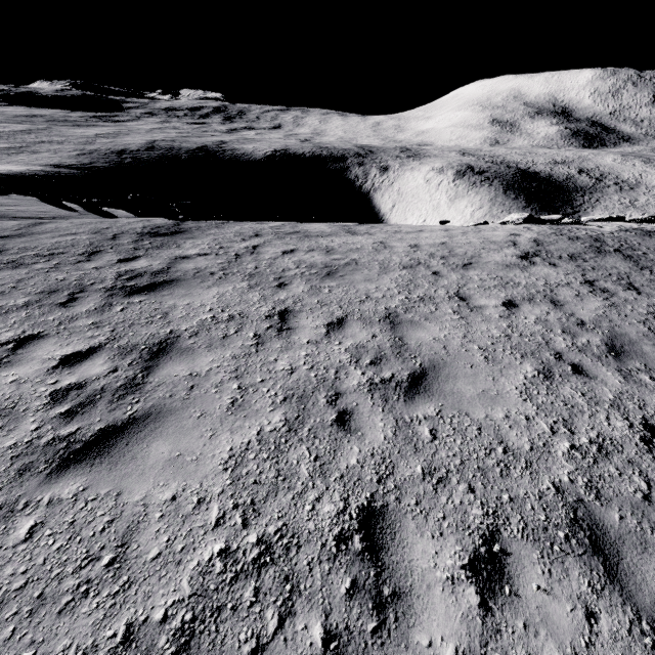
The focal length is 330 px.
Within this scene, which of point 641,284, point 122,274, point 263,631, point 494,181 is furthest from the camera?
point 494,181

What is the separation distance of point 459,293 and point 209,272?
234 inches

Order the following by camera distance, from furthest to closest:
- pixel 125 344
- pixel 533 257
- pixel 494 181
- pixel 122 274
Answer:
pixel 494 181, pixel 533 257, pixel 122 274, pixel 125 344

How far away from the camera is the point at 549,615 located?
259 cm

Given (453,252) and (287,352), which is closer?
(287,352)

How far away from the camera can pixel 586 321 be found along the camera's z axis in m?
6.82

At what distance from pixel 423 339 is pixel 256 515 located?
13.1ft

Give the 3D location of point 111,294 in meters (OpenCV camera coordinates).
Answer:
(-4.40, -0.68, 6.66)

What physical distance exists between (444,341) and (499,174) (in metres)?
88.8

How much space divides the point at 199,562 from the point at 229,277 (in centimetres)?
595

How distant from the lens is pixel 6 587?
2545 millimetres

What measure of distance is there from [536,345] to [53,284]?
9.68 m

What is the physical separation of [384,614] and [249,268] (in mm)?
7179

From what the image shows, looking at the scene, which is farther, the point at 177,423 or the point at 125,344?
the point at 125,344

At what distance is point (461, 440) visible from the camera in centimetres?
401

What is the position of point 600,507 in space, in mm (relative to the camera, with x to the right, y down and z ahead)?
(2821, 1857, 3387)

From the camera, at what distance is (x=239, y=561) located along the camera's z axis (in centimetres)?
279

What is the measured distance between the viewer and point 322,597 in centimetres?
261

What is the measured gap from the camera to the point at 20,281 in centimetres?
688

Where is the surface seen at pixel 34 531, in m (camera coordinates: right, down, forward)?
(-2.59, 1.80, 2.89)

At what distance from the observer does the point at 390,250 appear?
10109 mm

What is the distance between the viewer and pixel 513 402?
463 centimetres

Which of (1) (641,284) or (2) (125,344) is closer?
(2) (125,344)
